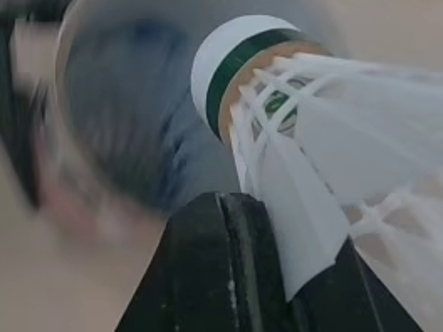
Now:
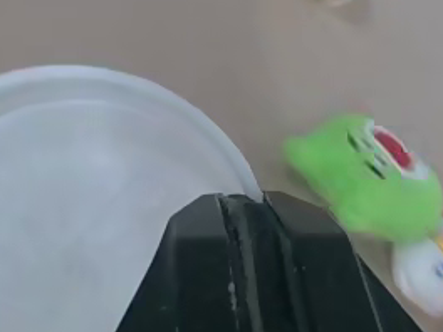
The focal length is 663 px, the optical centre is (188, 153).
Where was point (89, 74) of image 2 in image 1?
moved
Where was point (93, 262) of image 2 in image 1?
out of view
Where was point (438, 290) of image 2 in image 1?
out of view
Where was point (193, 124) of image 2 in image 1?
moved
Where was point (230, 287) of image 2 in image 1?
on the gripper
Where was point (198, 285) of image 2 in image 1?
on the gripper
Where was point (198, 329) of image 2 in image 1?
on the gripper
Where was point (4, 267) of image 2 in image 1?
out of view
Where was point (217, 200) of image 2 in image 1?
on the gripper
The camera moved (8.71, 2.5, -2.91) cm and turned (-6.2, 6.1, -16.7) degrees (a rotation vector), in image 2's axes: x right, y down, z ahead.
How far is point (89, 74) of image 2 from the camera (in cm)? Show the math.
In image 1: it moved, so can't triangulate
Depth by eye ~ 10.9 cm
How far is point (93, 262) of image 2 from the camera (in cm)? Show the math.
In image 1: out of view, so can't triangulate
Depth by eye ~ 11.1 cm
